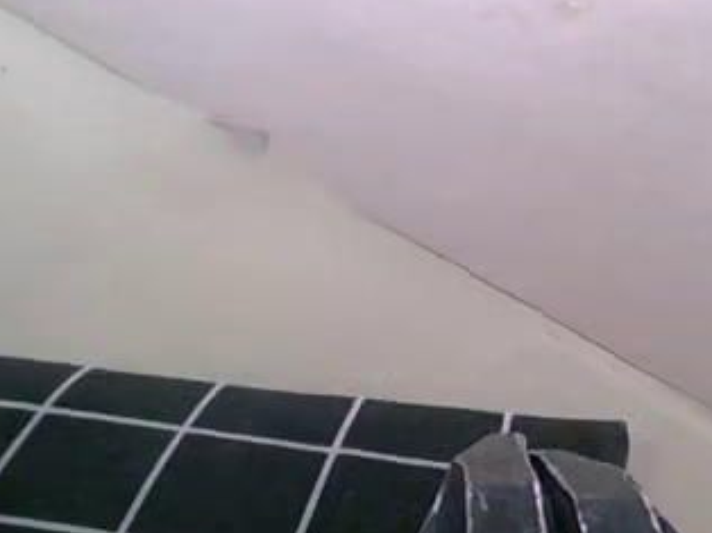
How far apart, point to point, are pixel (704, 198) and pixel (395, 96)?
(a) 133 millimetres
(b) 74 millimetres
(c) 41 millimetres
a

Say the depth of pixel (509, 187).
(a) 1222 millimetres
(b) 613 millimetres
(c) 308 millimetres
c

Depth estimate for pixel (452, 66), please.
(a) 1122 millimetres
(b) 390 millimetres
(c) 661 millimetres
b

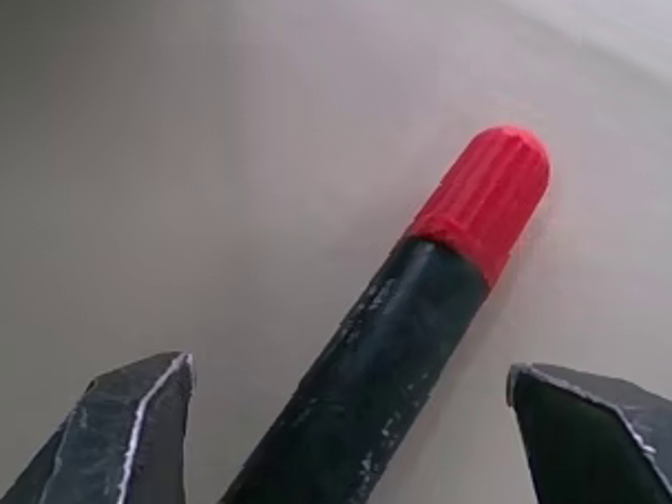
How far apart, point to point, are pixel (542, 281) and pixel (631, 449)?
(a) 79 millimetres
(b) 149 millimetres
a

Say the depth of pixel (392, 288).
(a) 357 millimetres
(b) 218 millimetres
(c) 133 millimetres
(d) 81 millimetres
c

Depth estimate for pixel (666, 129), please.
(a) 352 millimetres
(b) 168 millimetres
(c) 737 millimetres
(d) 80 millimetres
b

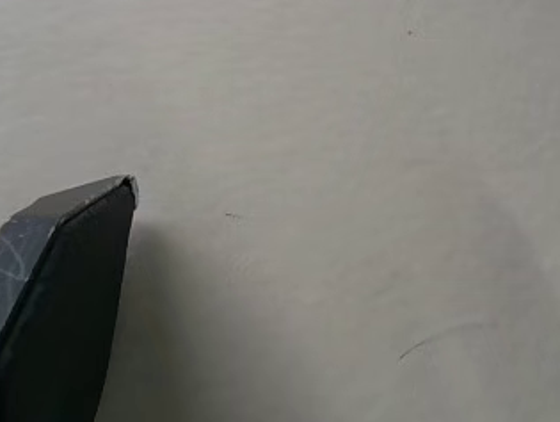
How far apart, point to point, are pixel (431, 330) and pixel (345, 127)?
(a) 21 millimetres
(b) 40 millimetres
b

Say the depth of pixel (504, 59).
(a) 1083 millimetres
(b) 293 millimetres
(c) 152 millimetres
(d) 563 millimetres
c

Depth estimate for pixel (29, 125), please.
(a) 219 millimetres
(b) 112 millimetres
b

